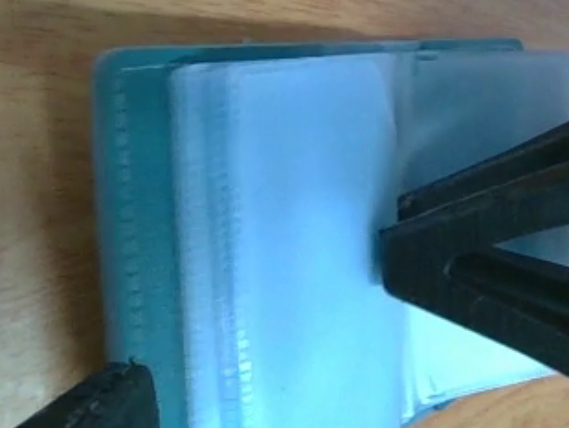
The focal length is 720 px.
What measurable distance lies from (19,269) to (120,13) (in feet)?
0.150

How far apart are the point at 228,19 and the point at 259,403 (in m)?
0.074

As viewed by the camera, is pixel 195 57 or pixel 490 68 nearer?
pixel 195 57

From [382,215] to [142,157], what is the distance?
6.4 centimetres

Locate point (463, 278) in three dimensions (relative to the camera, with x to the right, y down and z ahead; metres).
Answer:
(0.038, 0.014, 0.153)

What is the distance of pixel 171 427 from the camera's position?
130 millimetres

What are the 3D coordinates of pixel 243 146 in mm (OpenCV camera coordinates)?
(-7, -12, 127)

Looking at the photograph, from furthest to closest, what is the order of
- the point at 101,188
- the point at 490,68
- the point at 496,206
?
the point at 490,68
the point at 496,206
the point at 101,188

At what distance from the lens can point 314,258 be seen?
0.479 feet

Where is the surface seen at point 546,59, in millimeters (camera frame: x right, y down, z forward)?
(79, -46, 207)

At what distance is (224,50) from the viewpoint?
0.428 ft

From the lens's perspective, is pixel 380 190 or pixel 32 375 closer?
pixel 32 375

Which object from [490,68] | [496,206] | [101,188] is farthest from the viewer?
[490,68]

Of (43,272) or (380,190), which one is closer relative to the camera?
(43,272)

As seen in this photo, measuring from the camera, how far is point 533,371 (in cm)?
19.7

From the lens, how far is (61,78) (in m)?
0.120

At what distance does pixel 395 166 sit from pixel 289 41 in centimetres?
3.9

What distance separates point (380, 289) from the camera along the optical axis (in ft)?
0.541

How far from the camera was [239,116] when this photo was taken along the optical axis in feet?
0.415

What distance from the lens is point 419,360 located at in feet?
0.593

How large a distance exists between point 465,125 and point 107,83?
11.3cm

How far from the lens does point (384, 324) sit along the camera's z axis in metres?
0.167

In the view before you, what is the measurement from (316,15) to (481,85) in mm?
63
